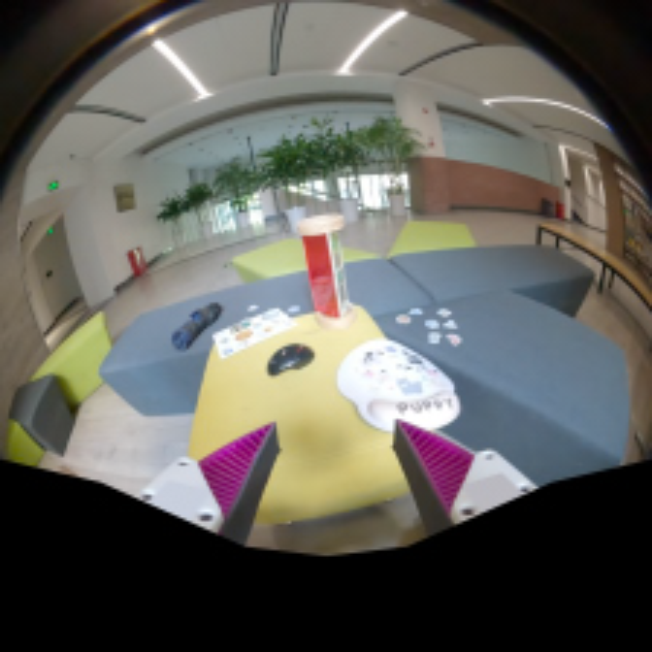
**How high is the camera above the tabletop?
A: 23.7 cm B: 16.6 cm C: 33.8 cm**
C: 33.8 cm

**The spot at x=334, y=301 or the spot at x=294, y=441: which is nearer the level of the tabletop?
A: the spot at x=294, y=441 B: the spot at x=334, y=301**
A: the spot at x=294, y=441

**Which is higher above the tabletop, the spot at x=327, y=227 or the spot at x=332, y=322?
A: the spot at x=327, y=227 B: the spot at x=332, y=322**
A: the spot at x=327, y=227

